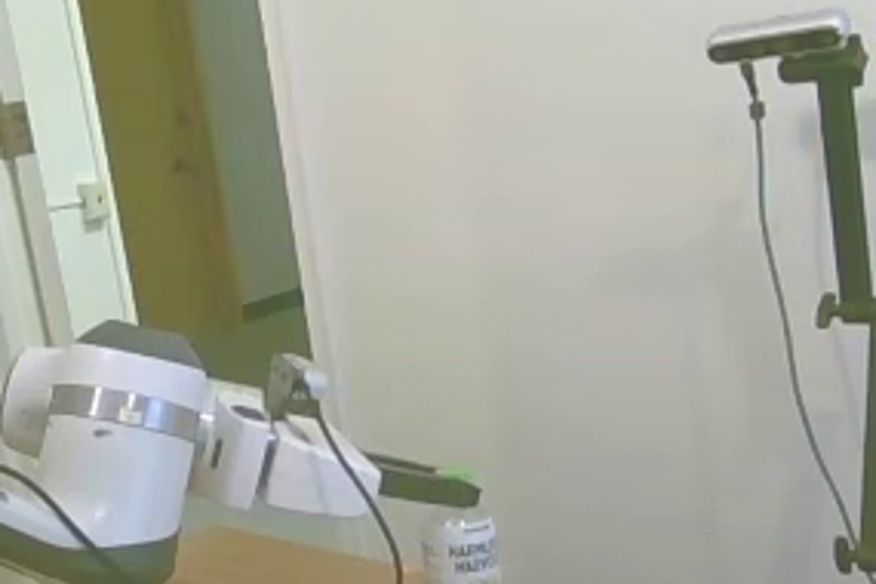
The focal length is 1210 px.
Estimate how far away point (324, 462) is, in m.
0.819
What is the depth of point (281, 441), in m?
0.823
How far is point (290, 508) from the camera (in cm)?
82.1
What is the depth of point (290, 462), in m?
0.819
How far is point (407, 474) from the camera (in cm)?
90.7
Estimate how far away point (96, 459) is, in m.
0.744
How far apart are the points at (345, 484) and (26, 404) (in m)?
0.221
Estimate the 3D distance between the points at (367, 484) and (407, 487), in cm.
8.8
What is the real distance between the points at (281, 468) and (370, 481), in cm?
6.1
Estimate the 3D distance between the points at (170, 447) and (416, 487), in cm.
22.1
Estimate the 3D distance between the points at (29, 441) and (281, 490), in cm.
17.9
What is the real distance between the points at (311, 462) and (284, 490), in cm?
2.7
